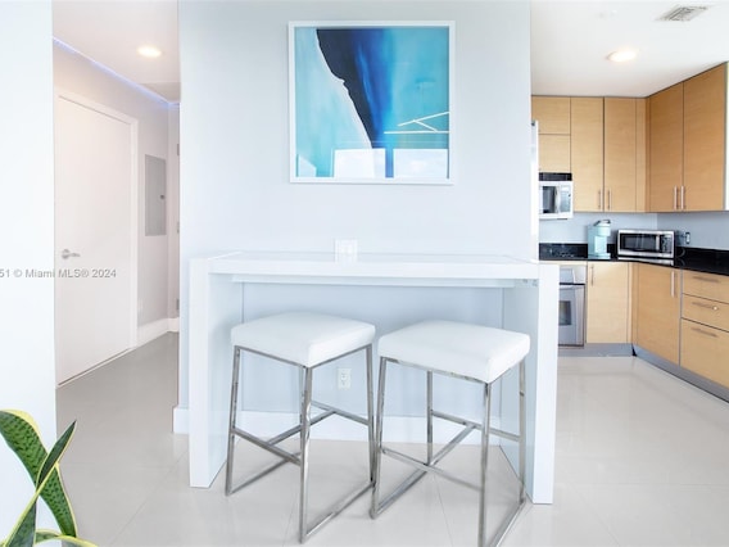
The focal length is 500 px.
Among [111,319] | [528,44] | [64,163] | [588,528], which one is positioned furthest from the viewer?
[111,319]

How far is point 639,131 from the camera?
14.6 feet

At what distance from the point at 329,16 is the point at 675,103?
309 cm

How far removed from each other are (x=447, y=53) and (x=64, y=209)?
279cm

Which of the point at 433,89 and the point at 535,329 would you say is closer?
the point at 535,329

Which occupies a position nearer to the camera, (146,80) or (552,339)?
(552,339)

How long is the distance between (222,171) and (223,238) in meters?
0.34

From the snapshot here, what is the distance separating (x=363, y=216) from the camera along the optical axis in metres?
2.53

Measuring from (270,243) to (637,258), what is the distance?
350cm

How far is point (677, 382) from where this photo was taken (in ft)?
12.0

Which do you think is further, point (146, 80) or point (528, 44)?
point (146, 80)

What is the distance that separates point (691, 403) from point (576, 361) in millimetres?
1033

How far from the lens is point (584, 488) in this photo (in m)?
2.10

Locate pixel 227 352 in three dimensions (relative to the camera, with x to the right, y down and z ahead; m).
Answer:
(-0.63, 0.36, 2.29)

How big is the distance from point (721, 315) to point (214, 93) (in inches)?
133

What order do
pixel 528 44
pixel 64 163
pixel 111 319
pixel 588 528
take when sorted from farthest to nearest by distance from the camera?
pixel 111 319, pixel 64 163, pixel 528 44, pixel 588 528

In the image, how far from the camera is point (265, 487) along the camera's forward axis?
208cm

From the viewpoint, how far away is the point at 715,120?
361 cm

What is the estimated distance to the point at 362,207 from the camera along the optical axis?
2523 mm

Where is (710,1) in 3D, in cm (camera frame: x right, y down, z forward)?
(179, -140, 260)

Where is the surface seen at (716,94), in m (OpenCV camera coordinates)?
(2.52, -1.28, 3.60)

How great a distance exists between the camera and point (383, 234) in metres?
2.53

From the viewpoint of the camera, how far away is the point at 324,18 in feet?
8.17
